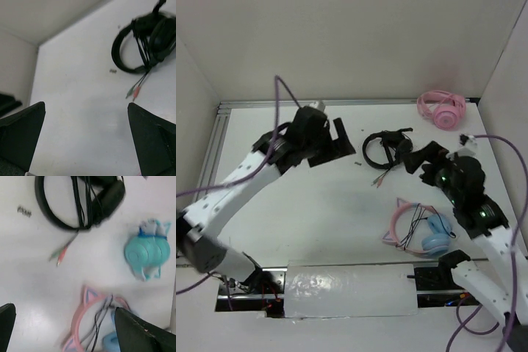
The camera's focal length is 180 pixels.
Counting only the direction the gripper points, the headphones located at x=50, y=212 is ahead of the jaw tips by 27.0 cm.
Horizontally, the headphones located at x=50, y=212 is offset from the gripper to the left.
